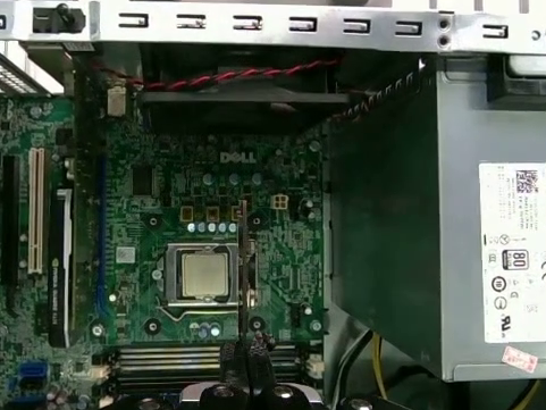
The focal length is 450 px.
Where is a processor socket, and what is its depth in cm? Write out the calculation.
Position in the image: (201, 269)
Edge pixels: (201, 243), (201, 307)
Size in the image = 307 - 243 = 64 px
Physical size ≈ 4.5 cm
Distance = focal length * physical size / size in the image = 450 * 4.5 / 64 = 31.6 cm
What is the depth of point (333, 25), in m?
0.179
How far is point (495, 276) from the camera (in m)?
0.195
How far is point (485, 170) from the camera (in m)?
0.197
